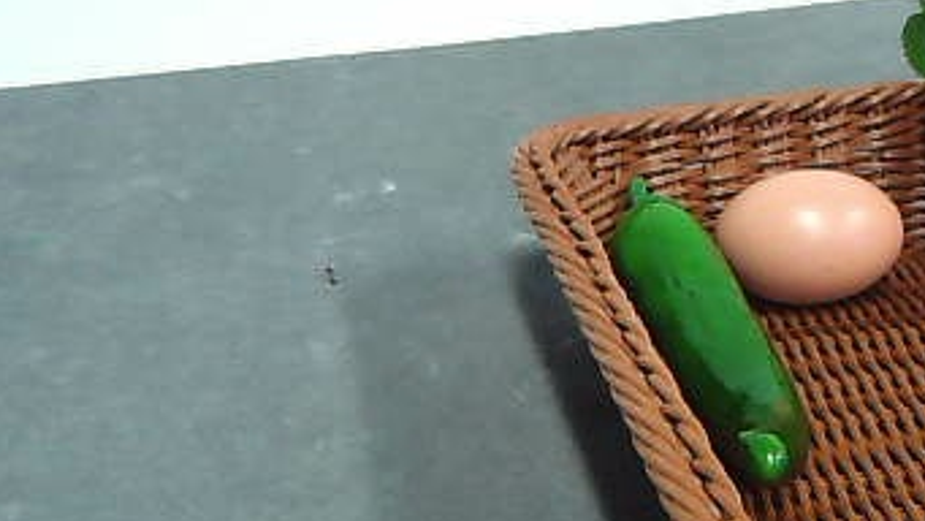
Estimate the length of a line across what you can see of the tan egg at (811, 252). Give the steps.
Physical span ≈ 4.4 cm
Endpoints: (800, 168), (819, 303)
Apparent span = √((819 - 800)² + (303 - 168)²) = 136 px
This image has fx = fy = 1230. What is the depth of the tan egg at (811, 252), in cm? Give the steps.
Depth = focal length × physical span / apparent span = 1230 × 4.4 / 136 = 39.8 cm
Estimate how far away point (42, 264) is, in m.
0.501
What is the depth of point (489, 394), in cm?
40.1
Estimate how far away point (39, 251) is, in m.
0.511
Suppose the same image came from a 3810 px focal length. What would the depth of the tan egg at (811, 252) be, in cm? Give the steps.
Depth = focal length × physical span / apparent span = 3810 × 4.4 / 136 = 123.3 cm
